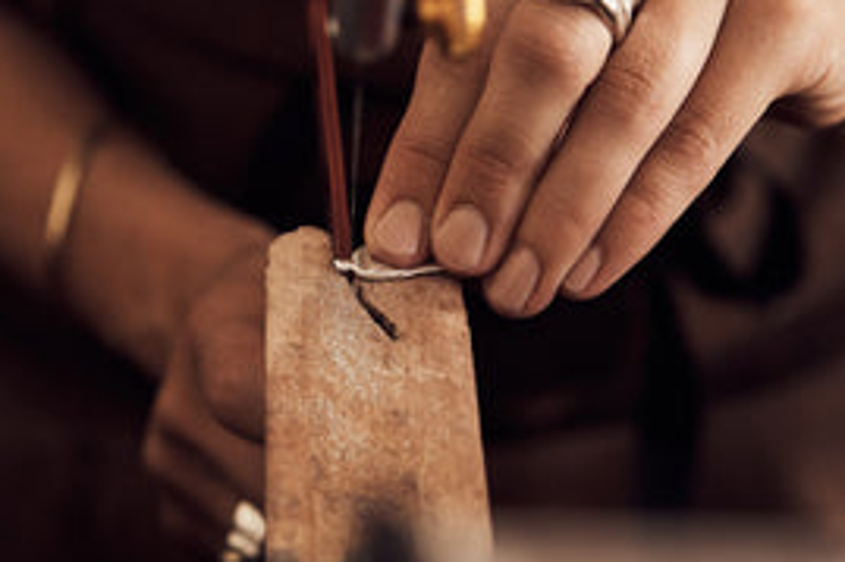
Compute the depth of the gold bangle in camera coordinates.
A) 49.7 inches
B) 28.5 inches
B) 28.5 inches
